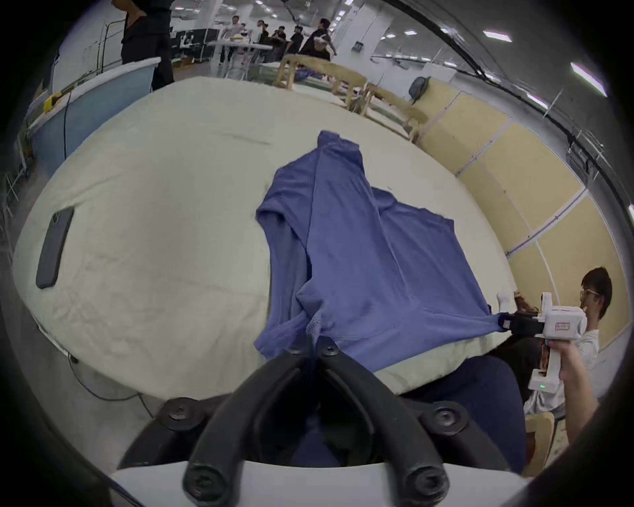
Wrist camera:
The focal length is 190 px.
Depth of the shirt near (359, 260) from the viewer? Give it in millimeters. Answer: Looks like 264 millimeters.
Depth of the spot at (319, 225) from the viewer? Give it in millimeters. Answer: Looks like 273 millimeters.
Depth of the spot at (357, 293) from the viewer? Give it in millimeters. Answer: Looks like 233 millimeters.
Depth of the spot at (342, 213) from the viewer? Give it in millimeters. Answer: Looks like 309 millimeters.
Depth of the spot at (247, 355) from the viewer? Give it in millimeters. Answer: Looks like 171 millimeters.
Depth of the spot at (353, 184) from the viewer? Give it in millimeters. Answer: Looks like 364 millimeters.
